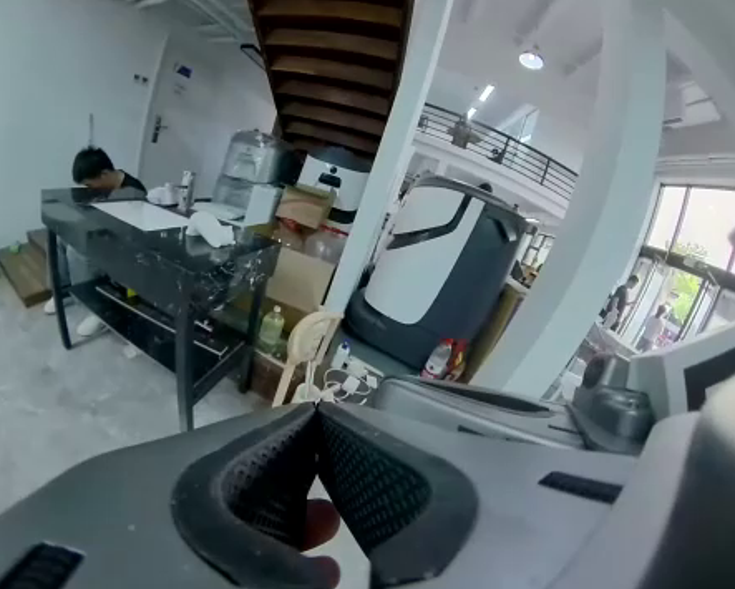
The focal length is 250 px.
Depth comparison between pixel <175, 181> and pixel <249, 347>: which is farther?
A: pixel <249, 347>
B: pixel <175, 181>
B
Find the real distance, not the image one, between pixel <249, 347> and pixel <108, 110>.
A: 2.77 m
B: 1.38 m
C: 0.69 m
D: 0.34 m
A
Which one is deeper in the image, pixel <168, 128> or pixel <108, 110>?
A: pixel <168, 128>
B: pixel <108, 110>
A
